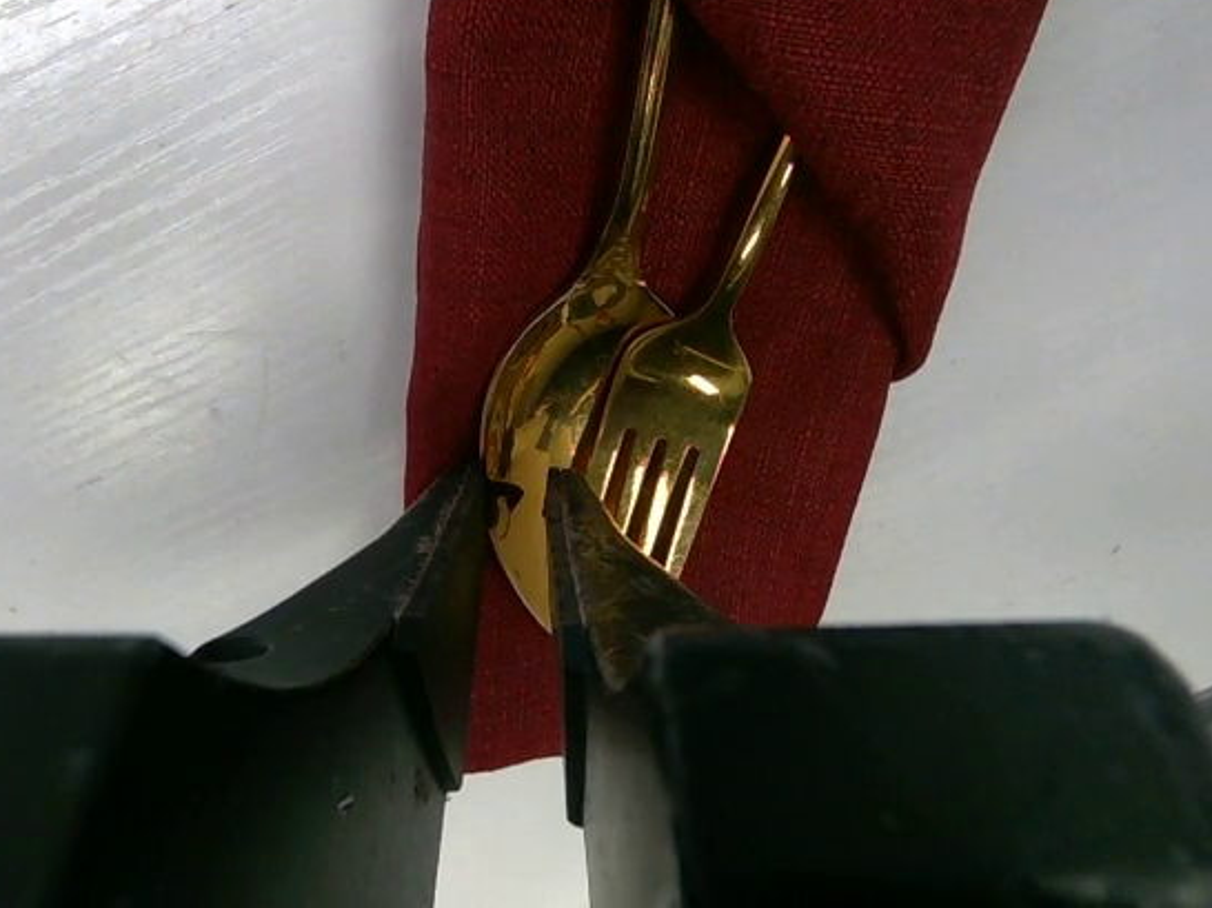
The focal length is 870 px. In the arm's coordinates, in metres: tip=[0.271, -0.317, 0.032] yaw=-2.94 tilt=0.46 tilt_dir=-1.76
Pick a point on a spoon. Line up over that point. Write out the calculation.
Spoon: at (553, 387)
Going straight down, the gripper lands at: (513, 482)
Error right in the picture ≈ 0.007 m
Error up in the picture ≈ 0.018 m
Picture right, in the arm's axes = (cos(yaw), sin(yaw)) = (cos(-2.94), sin(-2.94)) = (-0.980, -0.200)
Picture up, in the arm's axes = (-sin(yaw), cos(yaw)) = (0.200, -0.980)
Move = error right × picture right + error up × picture up = 0.007 × (-0.980, -0.200) + 0.018 × (0.200, -0.980) = (-0.003, -0.019) m
Goal = tip + move = (0.271, -0.317) + (-0.003, -0.019) = (0.268, -0.336) m
Length of the move = √((-0.003)² + (-0.019)²) = 0.019 m
Lined up before moving (within 0.02 m)? 0.019 < 0.02, so yes
